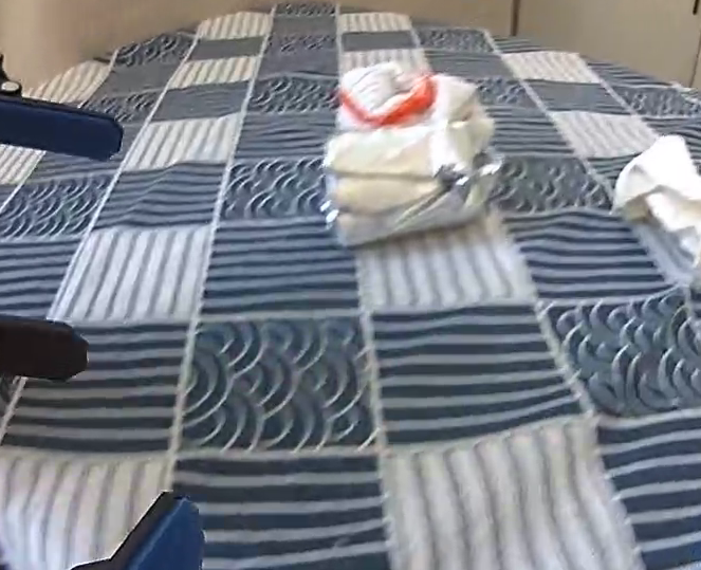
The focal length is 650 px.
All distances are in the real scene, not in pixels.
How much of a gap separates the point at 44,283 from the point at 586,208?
0.289 metres

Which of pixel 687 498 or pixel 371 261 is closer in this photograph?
pixel 687 498

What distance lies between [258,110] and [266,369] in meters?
0.268

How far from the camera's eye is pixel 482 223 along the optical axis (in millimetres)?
333

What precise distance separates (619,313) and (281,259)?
0.158 metres

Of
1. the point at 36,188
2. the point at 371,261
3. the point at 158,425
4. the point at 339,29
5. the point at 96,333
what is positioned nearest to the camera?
the point at 158,425

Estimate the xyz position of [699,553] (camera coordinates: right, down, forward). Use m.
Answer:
(0.109, 0.086, 0.174)

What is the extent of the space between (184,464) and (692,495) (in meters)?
0.175

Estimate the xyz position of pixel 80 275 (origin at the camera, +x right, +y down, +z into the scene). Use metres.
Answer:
(-0.136, -0.006, 0.308)

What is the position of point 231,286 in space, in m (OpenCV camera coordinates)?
(-0.055, 0.000, 0.296)

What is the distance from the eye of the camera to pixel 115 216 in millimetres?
351

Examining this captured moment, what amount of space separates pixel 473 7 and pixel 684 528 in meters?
1.075

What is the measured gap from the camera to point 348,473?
8.27 inches

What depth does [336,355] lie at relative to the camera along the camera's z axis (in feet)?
0.843

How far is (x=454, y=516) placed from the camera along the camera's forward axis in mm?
193

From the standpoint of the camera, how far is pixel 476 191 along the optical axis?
1.004 feet

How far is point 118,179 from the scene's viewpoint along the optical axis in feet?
1.275

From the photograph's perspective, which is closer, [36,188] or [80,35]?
[36,188]

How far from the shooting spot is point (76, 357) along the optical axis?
152mm

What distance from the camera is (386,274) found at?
299mm

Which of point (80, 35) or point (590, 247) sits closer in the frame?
point (590, 247)

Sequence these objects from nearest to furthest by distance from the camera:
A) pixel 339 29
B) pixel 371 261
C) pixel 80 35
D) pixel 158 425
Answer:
1. pixel 158 425
2. pixel 371 261
3. pixel 80 35
4. pixel 339 29

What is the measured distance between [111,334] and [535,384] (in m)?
0.179
